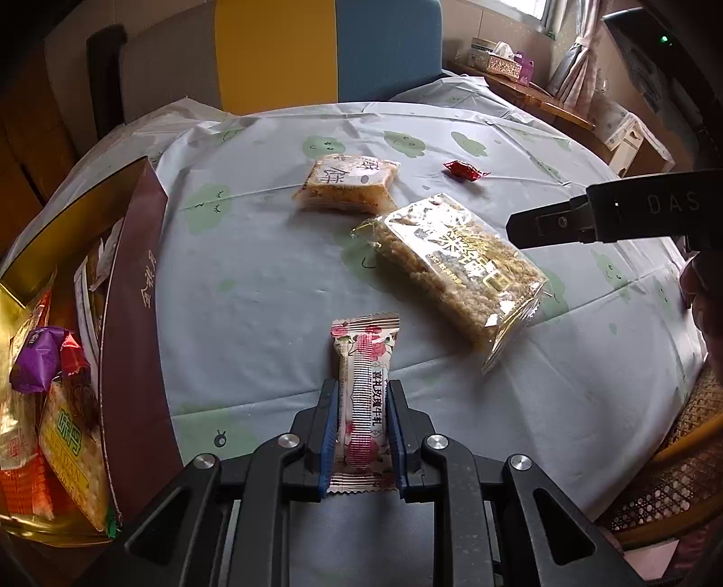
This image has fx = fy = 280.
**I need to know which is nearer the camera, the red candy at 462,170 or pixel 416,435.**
pixel 416,435

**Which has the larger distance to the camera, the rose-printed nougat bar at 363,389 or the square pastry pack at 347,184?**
square pastry pack

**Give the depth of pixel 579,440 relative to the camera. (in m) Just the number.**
0.113

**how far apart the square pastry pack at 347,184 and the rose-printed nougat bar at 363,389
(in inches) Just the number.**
5.4

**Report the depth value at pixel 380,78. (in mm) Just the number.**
654

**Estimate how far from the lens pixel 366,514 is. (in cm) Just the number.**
9.7

